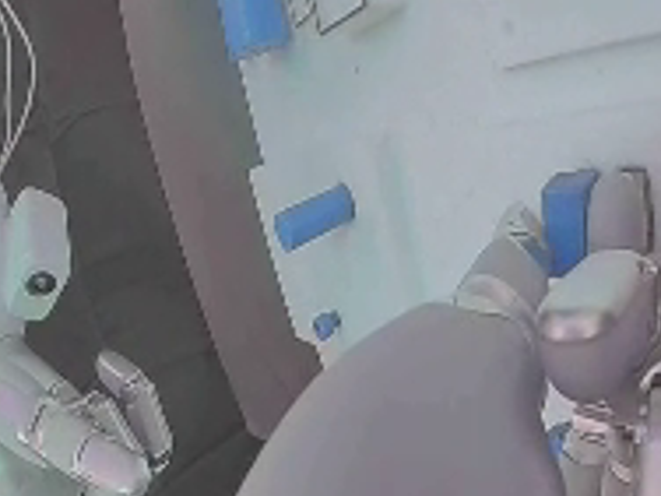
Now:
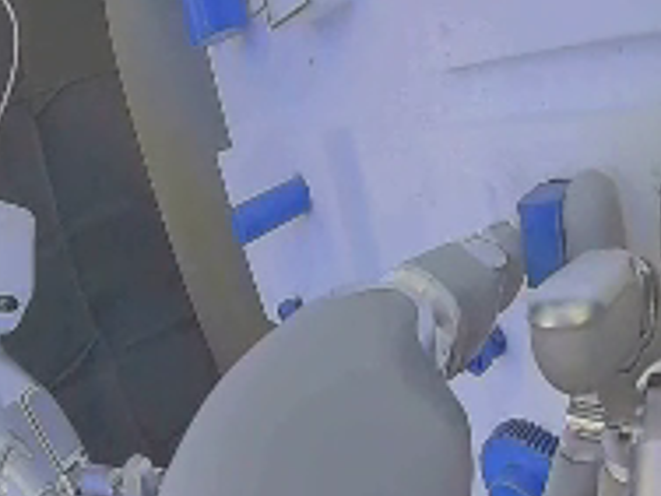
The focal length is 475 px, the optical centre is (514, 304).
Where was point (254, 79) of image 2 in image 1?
[293, 91]
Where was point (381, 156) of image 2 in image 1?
[432, 160]
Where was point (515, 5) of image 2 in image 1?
[582, 0]
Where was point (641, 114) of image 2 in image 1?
out of view
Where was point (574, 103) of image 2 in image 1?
[640, 95]
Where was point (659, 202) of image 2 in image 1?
out of view
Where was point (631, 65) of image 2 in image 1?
out of view
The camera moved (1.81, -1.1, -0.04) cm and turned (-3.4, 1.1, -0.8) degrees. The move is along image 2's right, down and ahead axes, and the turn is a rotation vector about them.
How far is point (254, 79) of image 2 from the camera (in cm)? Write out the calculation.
Same point in image 1: (293, 91)
Lens distortion: too large to triangulate
Depth by eye: about 23.8 cm
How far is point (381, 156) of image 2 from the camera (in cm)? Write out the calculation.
Same point in image 1: (432, 160)
Lens distortion: too large to triangulate
Depth by eye: about 19.2 cm
